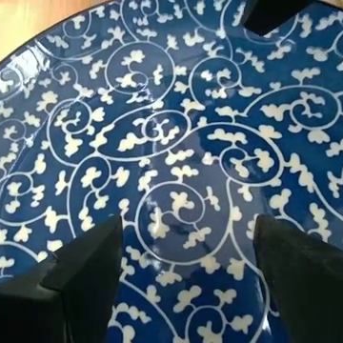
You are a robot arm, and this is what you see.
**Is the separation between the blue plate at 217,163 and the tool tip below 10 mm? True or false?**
false

